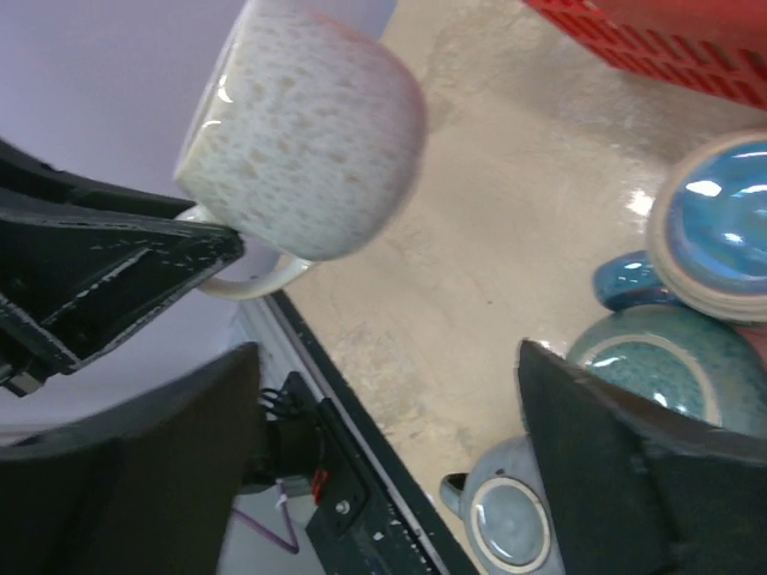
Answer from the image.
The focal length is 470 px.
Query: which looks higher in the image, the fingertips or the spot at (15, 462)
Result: The fingertips.
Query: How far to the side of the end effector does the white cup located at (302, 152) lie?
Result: 0.029 m left.
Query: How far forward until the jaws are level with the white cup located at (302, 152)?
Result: Around 0.056 m.
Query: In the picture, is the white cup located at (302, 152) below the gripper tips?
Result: No.
